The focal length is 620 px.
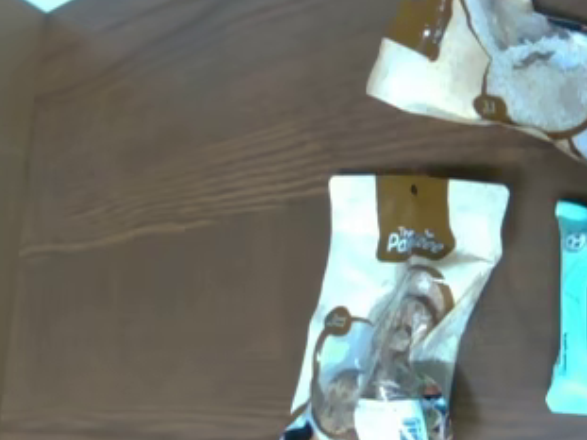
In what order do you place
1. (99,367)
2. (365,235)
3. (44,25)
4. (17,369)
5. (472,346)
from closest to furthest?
(472,346)
(365,235)
(99,367)
(17,369)
(44,25)

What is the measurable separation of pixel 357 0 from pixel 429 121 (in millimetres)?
142

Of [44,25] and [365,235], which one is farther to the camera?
[44,25]

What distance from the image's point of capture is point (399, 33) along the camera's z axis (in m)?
0.468

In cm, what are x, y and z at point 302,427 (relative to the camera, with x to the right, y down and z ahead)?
(0.6, 15.3, 45.6)

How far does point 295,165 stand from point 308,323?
0.138 m

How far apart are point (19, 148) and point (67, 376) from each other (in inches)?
11.60

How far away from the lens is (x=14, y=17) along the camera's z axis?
2.469 feet

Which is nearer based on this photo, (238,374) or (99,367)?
(238,374)

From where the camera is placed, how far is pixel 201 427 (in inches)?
20.46

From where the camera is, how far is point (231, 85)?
0.597 meters

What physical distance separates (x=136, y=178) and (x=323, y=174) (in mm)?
220

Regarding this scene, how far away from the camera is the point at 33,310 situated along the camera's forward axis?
66.7cm

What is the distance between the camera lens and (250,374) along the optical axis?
508mm

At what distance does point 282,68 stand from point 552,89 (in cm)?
25.1

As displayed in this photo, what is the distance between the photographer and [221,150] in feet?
1.912

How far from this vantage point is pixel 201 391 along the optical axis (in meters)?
0.529

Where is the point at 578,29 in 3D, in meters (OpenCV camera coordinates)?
(0.172, -0.116, 0.380)

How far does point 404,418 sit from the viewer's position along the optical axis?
38.7 centimetres

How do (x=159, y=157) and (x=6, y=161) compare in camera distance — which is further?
(x=6, y=161)

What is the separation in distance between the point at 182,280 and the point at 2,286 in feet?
0.846

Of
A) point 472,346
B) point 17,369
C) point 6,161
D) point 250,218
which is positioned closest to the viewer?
point 472,346

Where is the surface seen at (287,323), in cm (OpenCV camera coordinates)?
(-0.6, 8.4, 50.2)
